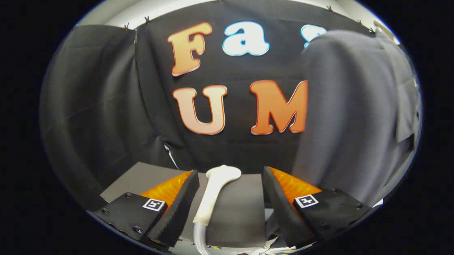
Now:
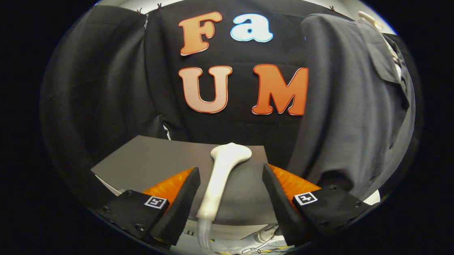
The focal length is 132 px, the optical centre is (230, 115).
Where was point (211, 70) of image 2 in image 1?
[205, 91]
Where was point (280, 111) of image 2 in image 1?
[281, 129]
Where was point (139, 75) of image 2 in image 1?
[134, 97]
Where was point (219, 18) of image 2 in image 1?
[209, 30]
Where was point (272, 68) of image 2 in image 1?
[270, 85]
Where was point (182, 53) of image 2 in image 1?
[174, 72]
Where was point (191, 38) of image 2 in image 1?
[181, 56]
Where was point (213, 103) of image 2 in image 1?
[211, 125]
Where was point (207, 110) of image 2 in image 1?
[206, 132]
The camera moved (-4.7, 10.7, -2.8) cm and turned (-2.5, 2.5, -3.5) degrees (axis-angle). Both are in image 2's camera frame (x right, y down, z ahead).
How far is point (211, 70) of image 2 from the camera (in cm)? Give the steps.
Same point in image 1: (205, 91)
Lens distortion: too large to triangulate
Depth by eye ≈ 75.1 cm
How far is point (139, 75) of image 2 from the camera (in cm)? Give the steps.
Same point in image 1: (134, 97)
Lens distortion: too large to triangulate
Depth by eye ≈ 73.2 cm
